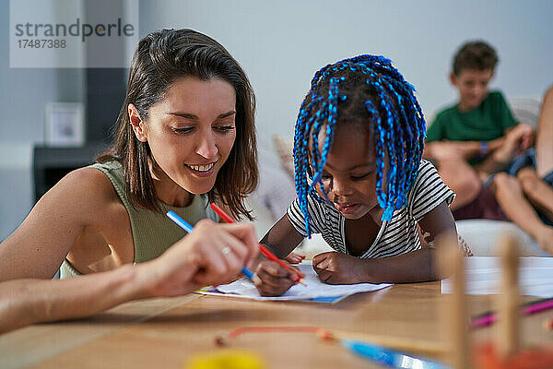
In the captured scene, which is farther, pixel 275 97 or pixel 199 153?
pixel 275 97

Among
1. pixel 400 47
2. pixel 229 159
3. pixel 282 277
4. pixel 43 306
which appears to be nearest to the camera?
pixel 43 306

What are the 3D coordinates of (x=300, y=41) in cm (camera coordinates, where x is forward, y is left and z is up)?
(290, -12, 72)

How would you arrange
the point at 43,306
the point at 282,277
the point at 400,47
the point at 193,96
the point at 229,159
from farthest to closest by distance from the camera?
1. the point at 400,47
2. the point at 229,159
3. the point at 193,96
4. the point at 282,277
5. the point at 43,306

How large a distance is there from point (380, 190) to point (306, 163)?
14 centimetres

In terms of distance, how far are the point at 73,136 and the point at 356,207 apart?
2514mm

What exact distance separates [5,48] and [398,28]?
2094 mm

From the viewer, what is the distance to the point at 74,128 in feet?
10.4

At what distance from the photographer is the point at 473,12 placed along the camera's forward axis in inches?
111

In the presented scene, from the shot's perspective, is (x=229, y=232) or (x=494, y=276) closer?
(x=229, y=232)

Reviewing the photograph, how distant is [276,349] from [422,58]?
251cm

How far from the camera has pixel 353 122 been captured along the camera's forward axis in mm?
928

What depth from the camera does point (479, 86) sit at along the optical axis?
2.77 m

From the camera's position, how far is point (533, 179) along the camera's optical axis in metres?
2.71

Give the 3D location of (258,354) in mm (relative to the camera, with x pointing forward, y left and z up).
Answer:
(553, 17, -164)

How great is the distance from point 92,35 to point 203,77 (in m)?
2.25

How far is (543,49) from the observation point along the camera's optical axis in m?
2.80

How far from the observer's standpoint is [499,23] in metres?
2.82

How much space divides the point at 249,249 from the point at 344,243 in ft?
1.58

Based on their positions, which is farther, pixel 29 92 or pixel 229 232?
pixel 29 92

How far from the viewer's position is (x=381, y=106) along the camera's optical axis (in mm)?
945

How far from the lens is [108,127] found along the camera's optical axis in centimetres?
312

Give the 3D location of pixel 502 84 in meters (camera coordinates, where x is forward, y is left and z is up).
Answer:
(2.80, -1.10, 0.49)
